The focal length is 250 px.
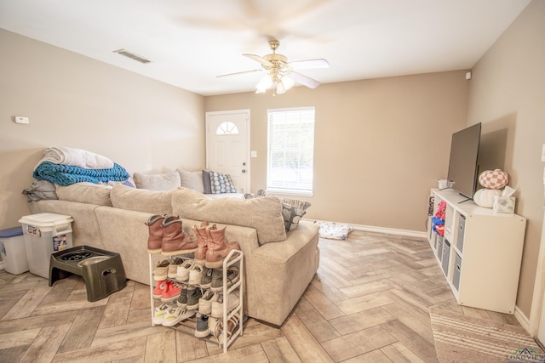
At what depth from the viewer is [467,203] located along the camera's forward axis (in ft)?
7.80

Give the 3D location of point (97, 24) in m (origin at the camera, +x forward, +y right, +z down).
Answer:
(2.40, -1.69, -1.52)

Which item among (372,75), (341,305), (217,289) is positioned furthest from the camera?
(372,75)

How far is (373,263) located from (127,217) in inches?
103

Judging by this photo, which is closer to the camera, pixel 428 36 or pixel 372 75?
pixel 428 36

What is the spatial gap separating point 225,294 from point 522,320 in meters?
2.19

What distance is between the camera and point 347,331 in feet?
5.76

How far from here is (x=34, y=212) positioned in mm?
2744

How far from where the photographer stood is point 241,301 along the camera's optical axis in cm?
170

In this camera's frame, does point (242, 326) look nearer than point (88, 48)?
Yes

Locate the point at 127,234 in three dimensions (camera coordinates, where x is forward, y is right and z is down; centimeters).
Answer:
(221, -129, 47)

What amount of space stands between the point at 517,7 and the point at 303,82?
1.88 meters

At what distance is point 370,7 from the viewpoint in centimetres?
205

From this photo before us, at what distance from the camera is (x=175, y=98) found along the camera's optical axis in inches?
181

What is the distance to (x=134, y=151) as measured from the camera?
389 centimetres

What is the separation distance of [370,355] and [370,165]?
2996 mm

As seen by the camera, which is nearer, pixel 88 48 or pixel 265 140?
pixel 88 48

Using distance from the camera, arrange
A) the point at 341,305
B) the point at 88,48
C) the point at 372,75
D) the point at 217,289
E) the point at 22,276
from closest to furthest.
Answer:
the point at 217,289 → the point at 341,305 → the point at 22,276 → the point at 88,48 → the point at 372,75

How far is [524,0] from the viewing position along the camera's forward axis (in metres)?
1.94

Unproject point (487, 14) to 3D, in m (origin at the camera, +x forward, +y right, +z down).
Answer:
(2.13, 1.85, -1.44)

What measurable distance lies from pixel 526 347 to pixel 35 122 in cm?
478

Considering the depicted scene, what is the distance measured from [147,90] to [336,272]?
390cm

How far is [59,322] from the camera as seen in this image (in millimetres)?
1803
